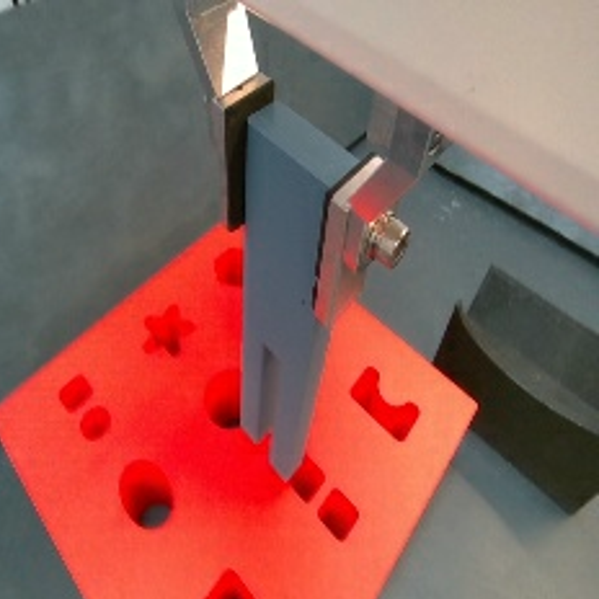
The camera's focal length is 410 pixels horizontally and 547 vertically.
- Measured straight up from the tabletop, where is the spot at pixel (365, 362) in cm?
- ~5.0 cm.
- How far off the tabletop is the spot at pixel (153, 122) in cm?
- ~8.8 cm.
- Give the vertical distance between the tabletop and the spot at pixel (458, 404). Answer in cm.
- ~5.0 cm.
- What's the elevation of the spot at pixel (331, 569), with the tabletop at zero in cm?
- ~5.1 cm.
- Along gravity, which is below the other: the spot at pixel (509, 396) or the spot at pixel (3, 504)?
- The spot at pixel (3, 504).
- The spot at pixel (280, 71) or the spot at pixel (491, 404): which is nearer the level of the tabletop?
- The spot at pixel (491, 404).
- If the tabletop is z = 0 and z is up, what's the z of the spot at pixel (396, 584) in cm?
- ~0.0 cm.
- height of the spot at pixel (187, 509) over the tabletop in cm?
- ~5.0 cm.
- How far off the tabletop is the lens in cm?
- ~27.6 cm.
